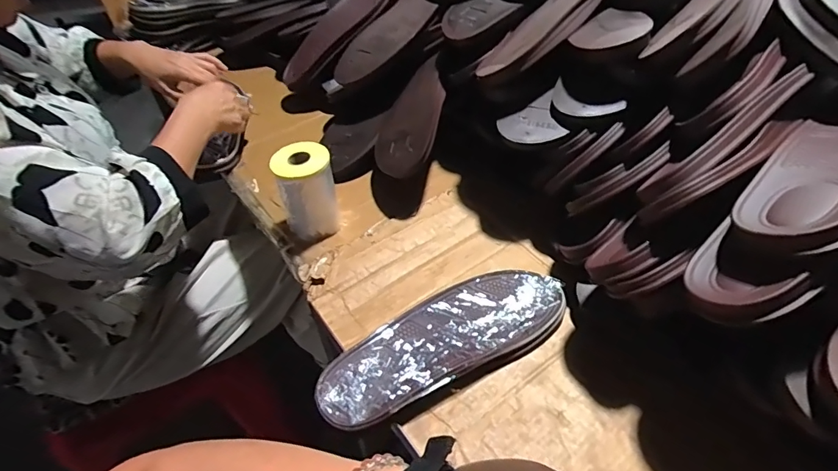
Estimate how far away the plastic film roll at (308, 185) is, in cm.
56.7
